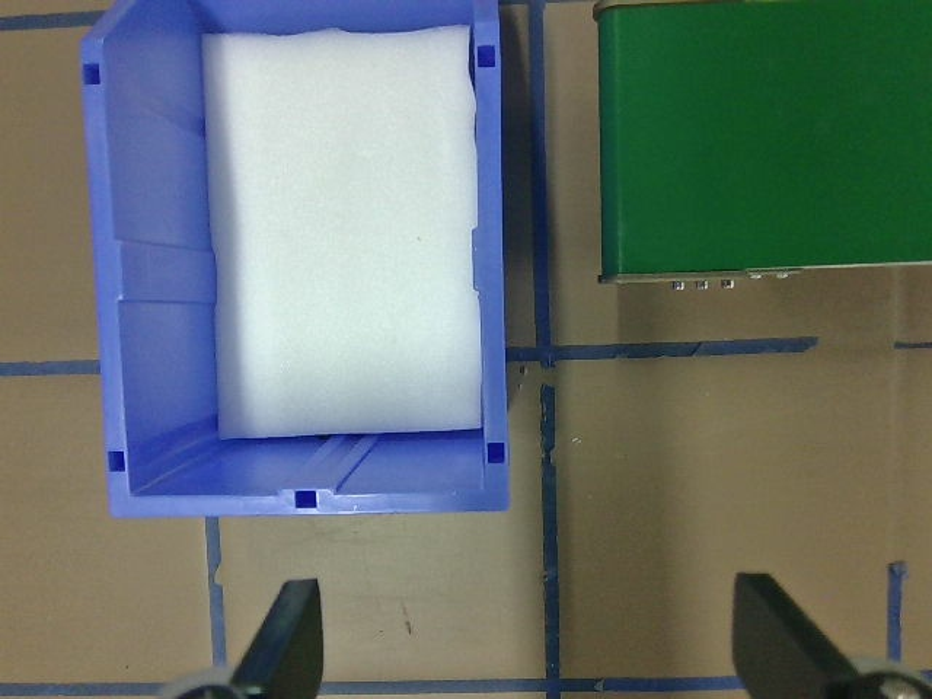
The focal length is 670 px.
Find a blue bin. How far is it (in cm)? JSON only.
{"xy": [169, 466], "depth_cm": 37.5}
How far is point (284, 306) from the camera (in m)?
0.432
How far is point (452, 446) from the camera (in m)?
0.418
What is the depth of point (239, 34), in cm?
42.4
